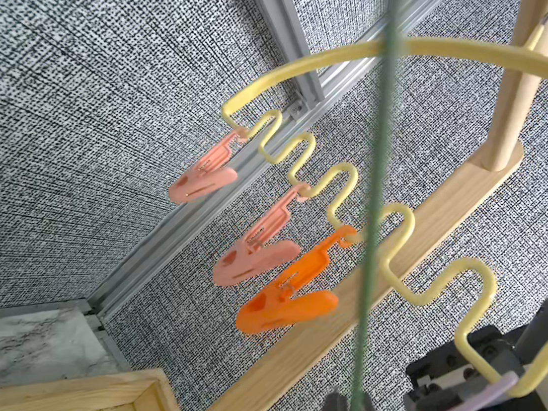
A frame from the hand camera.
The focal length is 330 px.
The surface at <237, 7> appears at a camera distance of 36.9 centimeters.
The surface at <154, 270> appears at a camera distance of 58.7 centimeters.
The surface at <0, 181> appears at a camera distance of 35.8 centimeters.
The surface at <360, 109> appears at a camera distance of 55.4 centimeters.
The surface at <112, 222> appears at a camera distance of 49.1 centimeters.
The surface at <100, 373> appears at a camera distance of 47.7 centimeters.
